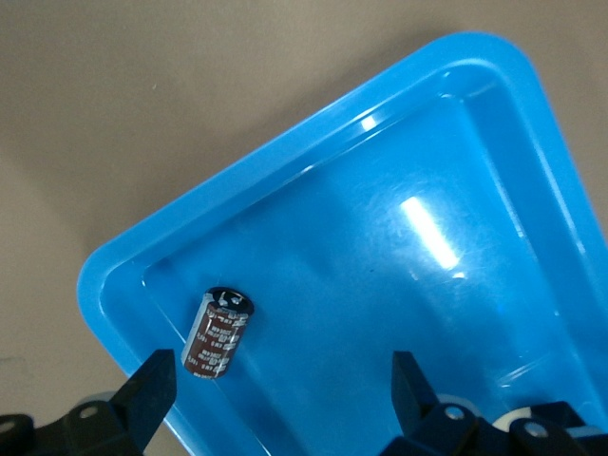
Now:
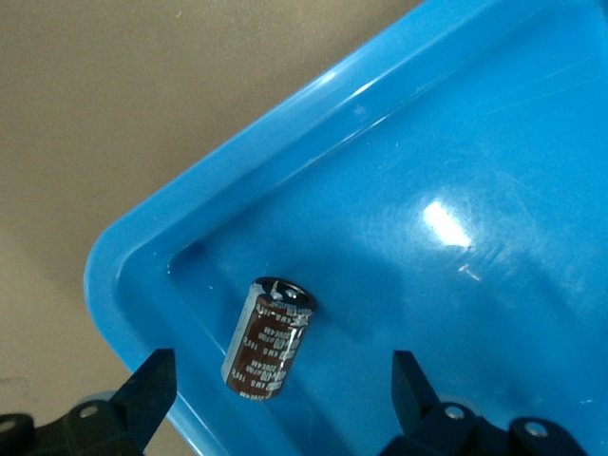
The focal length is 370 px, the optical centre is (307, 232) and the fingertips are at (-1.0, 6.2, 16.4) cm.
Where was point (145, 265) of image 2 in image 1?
[125, 276]
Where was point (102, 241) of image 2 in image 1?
[92, 258]
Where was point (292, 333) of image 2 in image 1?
[235, 330]
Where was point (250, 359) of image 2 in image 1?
[201, 349]
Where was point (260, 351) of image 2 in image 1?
[209, 343]
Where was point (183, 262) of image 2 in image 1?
[154, 272]
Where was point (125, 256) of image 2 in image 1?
[110, 270]
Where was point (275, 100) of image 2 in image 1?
[237, 155]
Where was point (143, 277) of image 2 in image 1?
[123, 285]
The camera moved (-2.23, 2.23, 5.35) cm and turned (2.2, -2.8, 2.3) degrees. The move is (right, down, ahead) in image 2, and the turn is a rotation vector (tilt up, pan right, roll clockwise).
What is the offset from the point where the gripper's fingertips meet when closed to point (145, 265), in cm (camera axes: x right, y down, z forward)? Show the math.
In image 1: (125, 276)
Lens distortion: small
Corrected for the turn = (125, 276) rotated by (-2.2, 2.8, -2.3) degrees = (148, 296)
Disparity in y = 296 - 265 = 31 px
Pixels from centre = 296 - 232 = 64 px
Depth = (focal length × move down - pixels from centre × move ahead) / disparity = (370 × 2.23 - 64 × 5.35) / 31 = (825.1 - 342.4) / 31 = 482.7 / 31 = 15.6 cm
Right of the camera = (x - centre x) × depth / focal length = (145 - 307) × 15.6 / 370 = -6.8 cm
Down from the camera = (y - centre y) × depth / focal length = (265 - 232) × 15.6 / 370 = 1.4 cm
From the fingertips = (right, down, depth) - fingertips = (-6.8, 1.4, 15.6) - (-1.0, 6.2, 16.4) = (-5.8, -4.8, -0.8) cm
Between the fingers? no
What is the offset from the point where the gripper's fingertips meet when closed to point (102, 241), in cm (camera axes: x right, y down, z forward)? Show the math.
In image 1: (92, 258)
Lens distortion: small
Corrected for the turn = (92, 258) rotated by (-2.2, 2.8, -2.3) degrees = (116, 280)
Disparity in y = 280 - 241 = 39 px
Pixels from centre = 280 - 232 = 48 px
Depth = (focal length × move down - pixels from centre × move ahead) / disparity = (370 × 2.23 - 48 × 5.35) / 39 = (825.1 - 256.8) / 39 = 568.3 / 39 = 14.6 cm
Right of the camera = (x - centre x) × depth / focal length = (102 - 307) × 14.6 / 370 = -8.1 cm
Down from the camera = (y - centre y) × depth / focal length = (241 - 232) × 14.6 / 370 = 0.4 cm
From the fingertips = (right, down, depth) - fingertips = (-8.1, 0.4, 14.6) - (-1.0, 6.2, 16.4) = (-7.1, -5.8, -1.8) cm
Between the fingers? no
